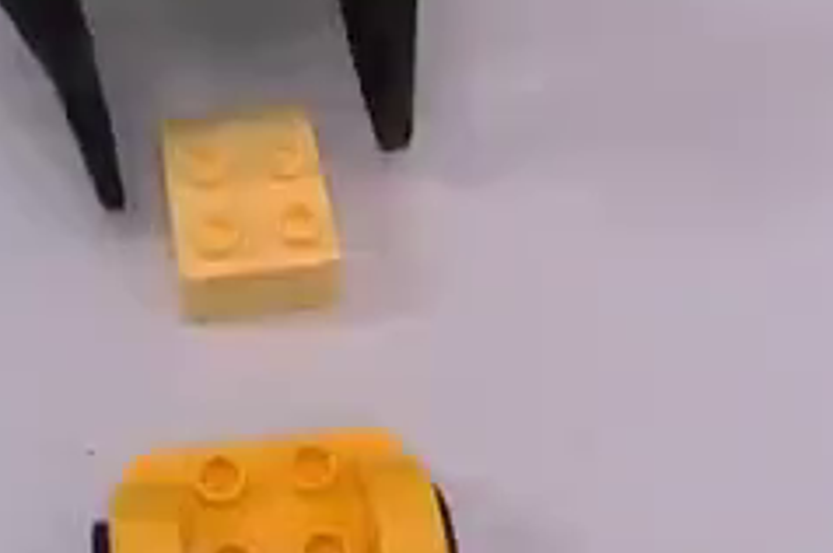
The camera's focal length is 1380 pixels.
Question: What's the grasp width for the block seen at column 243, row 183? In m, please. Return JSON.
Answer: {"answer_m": 0.031}

